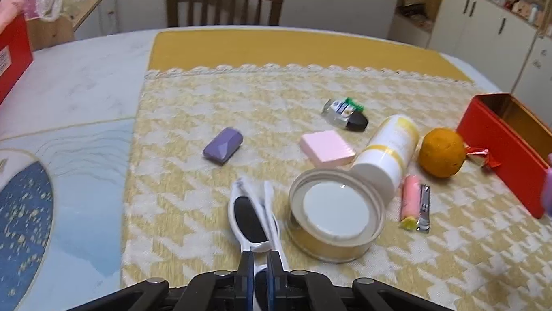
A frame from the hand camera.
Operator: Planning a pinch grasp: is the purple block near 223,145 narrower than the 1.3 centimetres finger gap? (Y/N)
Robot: N
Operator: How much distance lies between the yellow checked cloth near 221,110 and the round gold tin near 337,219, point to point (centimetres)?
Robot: 18.8 centimetres
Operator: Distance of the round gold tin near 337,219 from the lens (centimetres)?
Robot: 21.7 centimetres
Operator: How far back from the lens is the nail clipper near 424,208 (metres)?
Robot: 0.253 metres
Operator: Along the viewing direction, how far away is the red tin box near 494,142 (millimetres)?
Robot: 308 millimetres
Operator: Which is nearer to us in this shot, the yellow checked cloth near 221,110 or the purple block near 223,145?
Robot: the purple block
